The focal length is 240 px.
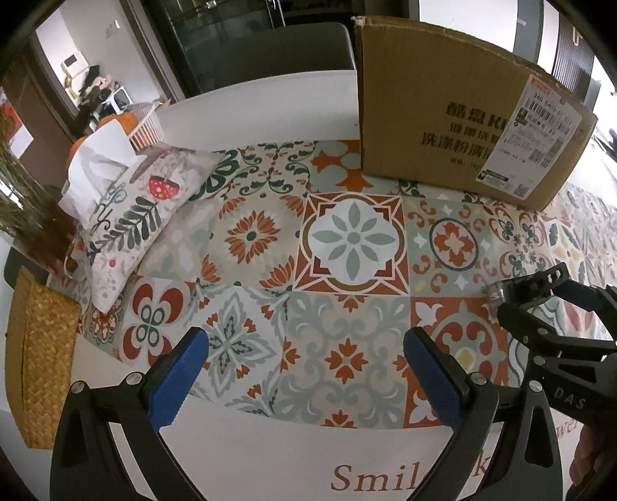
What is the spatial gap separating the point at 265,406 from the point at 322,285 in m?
0.103

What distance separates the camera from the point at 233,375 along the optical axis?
16.3cm

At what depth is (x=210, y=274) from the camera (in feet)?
0.673

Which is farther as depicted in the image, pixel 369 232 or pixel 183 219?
pixel 183 219

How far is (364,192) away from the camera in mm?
217

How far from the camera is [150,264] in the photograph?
0.224 metres

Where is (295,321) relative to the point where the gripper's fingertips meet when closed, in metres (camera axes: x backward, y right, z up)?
(-0.045, -0.008, -0.010)

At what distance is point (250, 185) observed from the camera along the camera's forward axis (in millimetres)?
248

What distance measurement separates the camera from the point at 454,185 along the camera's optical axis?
7.69 inches

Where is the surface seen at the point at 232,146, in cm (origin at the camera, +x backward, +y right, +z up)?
(-29.2, -10.2, 16.1)

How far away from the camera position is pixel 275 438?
5.40 inches

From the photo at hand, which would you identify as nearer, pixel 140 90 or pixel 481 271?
pixel 481 271

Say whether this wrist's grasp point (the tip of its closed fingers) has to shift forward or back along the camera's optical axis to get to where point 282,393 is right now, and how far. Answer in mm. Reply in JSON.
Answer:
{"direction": "forward", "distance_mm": 22}

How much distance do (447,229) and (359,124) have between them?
122 mm

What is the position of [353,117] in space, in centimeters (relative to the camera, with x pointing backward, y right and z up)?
(-28.2, 6.6, 20.2)

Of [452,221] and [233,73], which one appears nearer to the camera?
[452,221]

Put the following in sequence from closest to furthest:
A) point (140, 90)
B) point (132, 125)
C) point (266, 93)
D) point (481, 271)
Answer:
point (481, 271)
point (132, 125)
point (266, 93)
point (140, 90)

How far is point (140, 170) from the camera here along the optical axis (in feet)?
0.666

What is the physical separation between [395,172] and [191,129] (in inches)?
14.61

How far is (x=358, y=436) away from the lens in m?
0.130

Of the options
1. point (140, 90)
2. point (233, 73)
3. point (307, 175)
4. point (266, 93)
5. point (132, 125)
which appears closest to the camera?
point (307, 175)

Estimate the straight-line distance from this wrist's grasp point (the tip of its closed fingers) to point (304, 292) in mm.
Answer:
55

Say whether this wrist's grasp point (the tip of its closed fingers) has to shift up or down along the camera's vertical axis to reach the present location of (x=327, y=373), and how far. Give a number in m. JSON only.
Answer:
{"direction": "down", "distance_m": 0.044}

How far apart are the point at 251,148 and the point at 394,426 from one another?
0.331 m

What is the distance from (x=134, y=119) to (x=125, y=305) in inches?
16.53

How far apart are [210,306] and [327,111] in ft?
1.004

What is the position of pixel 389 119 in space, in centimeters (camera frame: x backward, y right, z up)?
(-15.6, 6.6, 11.4)
